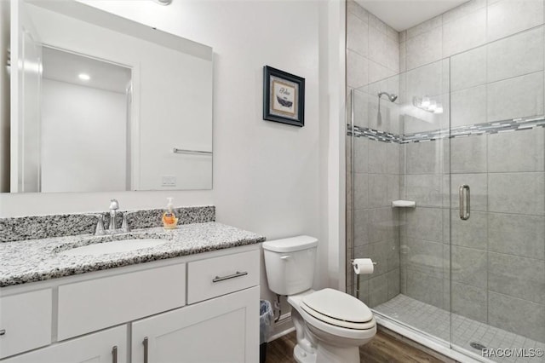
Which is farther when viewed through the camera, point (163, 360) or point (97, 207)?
point (97, 207)

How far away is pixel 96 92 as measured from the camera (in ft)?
4.20

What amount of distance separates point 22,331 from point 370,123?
2.33 meters

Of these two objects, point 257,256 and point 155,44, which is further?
point 155,44

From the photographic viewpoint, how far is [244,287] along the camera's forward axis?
1133 millimetres

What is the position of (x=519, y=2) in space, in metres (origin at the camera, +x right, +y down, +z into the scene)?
(1.86, -1.34, 2.00)

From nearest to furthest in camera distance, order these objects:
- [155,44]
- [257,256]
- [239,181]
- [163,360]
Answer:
[163,360]
[257,256]
[155,44]
[239,181]

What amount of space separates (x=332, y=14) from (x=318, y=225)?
1.73 m

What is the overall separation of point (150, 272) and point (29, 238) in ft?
2.09

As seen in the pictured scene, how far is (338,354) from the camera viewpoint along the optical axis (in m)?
1.42

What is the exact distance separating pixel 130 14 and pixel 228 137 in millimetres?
795

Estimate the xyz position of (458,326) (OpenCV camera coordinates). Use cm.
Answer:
(135, 106, 194)

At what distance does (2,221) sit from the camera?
41.6 inches

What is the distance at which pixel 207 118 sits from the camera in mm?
1581

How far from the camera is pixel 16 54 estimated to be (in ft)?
3.65

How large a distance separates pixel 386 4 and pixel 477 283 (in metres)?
2.43

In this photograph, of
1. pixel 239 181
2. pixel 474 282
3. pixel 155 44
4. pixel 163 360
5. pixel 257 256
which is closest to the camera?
pixel 163 360

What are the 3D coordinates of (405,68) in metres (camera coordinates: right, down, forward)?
(1.35, -1.14, 2.70)

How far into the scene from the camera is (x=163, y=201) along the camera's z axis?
1450mm

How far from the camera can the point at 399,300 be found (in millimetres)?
2291

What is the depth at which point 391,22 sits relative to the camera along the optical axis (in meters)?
2.58

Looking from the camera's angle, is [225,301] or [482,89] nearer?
[225,301]

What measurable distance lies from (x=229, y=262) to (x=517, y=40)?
2.49 m
